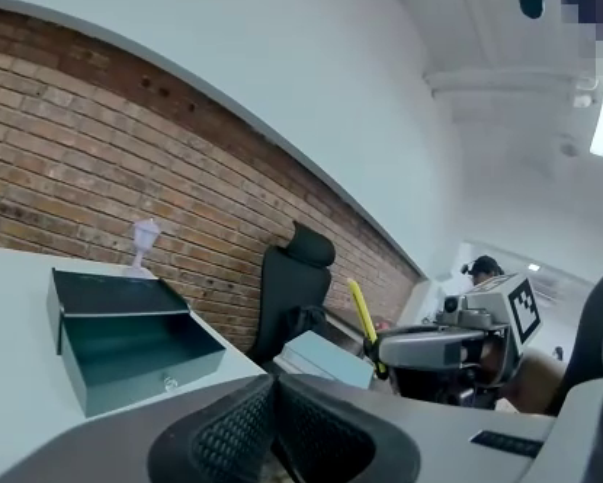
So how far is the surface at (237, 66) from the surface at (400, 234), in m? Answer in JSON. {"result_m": 1.54}
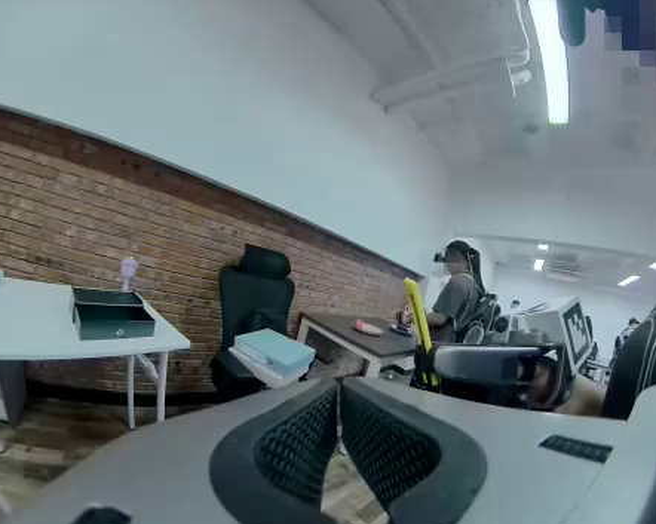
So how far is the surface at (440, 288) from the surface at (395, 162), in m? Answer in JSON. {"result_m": 1.94}
